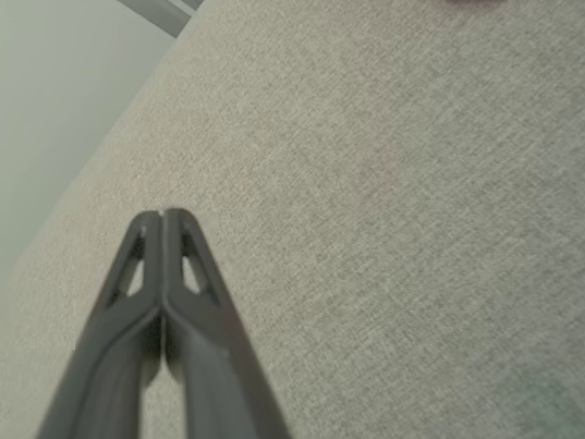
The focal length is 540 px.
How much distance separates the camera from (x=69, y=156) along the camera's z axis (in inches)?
31.09

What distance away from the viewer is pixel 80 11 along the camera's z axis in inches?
26.16

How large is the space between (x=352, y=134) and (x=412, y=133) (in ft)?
0.086

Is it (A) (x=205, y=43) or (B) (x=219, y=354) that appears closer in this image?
(B) (x=219, y=354)

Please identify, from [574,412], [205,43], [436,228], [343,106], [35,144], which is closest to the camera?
[574,412]

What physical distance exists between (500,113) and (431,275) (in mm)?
56

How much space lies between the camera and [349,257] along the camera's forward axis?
208mm

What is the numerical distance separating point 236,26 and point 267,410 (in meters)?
0.305

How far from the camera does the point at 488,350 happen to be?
170 mm

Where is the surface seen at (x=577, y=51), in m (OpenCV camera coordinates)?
(0.083, -0.051, 0.182)

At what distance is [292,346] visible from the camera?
0.691 feet

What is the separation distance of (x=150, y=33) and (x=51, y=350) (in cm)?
51.8

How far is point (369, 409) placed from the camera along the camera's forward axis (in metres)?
0.184

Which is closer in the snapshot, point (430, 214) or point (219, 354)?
point (219, 354)

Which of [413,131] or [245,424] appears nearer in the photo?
[245,424]

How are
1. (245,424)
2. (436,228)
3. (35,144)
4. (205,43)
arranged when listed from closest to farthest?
(245,424)
(436,228)
(205,43)
(35,144)

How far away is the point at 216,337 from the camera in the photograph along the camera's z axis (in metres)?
0.075

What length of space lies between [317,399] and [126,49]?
2.134 ft

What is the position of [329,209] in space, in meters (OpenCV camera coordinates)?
(0.013, -0.004, 0.222)

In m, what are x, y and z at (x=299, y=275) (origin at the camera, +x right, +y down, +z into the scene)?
(0.002, 0.021, 0.220)

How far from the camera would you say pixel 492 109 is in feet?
0.634

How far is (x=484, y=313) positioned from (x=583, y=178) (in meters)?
0.045

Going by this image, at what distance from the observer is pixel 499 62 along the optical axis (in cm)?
19.8
